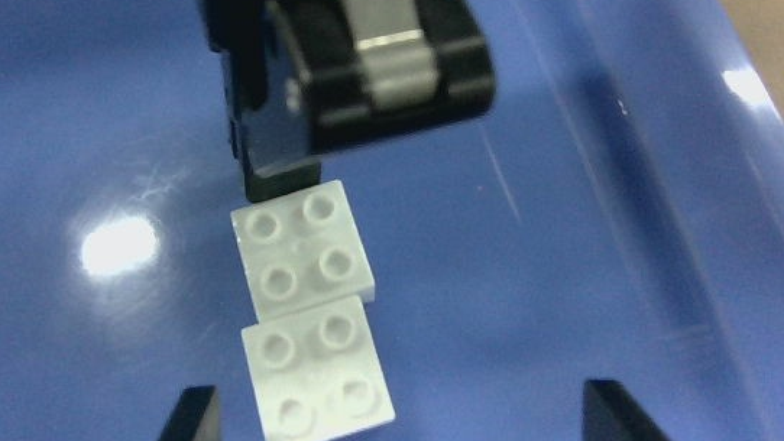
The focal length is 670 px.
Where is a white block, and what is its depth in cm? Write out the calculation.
Pixel: (314, 369)
Opposite edges: (295, 314), (333, 438)
Apparent size = sqrt((333 - 295)^2 + (438 - 314)^2) = 130 px
Physical size: about 3.1 cm
Depth = focal length * physical size / apparent size = 670 * 3.1 / 130 = 16.0 cm
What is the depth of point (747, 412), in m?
0.178
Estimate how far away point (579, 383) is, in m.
0.183
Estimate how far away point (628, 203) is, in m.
0.203
